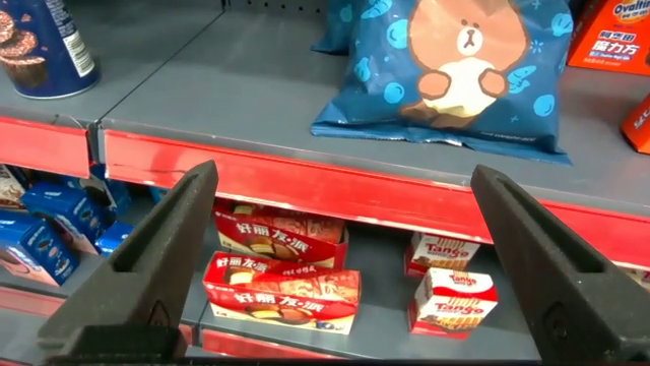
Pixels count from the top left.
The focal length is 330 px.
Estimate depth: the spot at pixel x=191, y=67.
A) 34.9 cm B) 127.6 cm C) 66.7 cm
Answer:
A) 34.9 cm
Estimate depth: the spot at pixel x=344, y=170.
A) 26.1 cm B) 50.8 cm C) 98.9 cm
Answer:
A) 26.1 cm
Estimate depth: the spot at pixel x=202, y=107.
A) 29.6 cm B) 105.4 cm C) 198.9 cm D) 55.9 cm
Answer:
A) 29.6 cm
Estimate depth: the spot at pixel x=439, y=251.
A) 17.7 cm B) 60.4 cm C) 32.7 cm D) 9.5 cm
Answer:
B) 60.4 cm
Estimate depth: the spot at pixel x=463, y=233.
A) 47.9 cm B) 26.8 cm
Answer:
B) 26.8 cm
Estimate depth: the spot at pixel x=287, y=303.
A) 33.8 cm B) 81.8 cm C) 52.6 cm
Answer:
C) 52.6 cm
